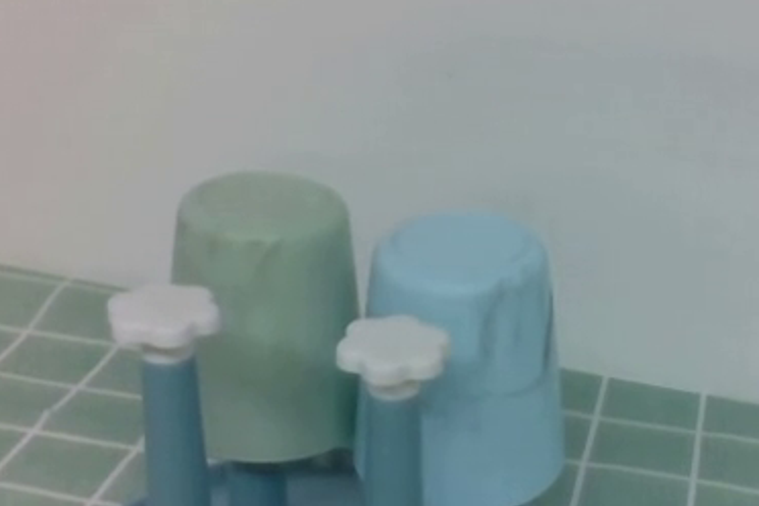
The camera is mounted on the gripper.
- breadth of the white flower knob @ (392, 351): 1.0 in
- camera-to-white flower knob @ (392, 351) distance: 11.8 in
